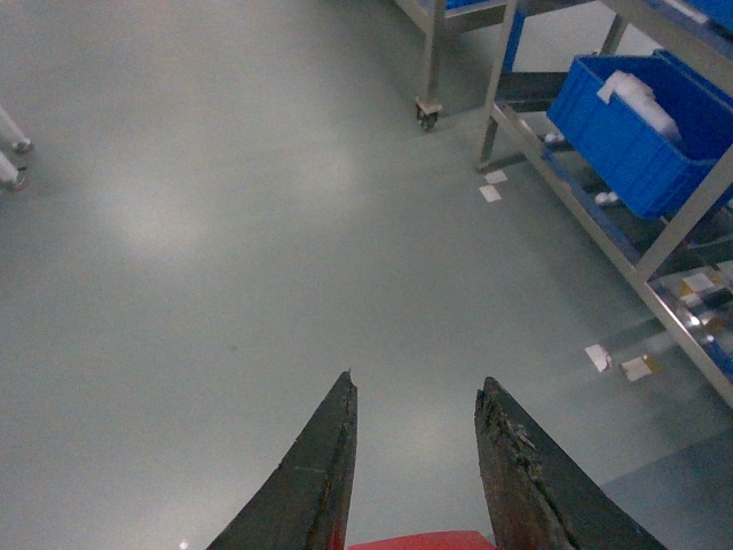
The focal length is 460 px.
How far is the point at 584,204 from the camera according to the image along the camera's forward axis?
3.450 ft

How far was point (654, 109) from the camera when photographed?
0.98 meters

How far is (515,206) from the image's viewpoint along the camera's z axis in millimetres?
1403

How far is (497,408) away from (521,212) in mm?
1392

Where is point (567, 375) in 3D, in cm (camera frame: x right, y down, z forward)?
(46.9, 21.3, 110.1)

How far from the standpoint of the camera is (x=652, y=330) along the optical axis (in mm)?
1167

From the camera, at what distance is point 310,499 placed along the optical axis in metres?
0.07

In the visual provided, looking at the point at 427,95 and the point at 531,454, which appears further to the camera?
the point at 427,95

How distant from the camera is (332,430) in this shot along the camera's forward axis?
0.08 m

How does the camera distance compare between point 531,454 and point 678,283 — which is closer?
point 531,454

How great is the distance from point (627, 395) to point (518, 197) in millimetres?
656

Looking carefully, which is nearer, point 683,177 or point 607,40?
point 683,177

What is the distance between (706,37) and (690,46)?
0.079 feet

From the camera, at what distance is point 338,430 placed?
81 mm

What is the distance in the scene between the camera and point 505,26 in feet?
3.69

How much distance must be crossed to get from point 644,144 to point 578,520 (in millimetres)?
1128

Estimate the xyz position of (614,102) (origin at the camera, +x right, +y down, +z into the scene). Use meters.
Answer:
(0.545, -0.418, 1.024)
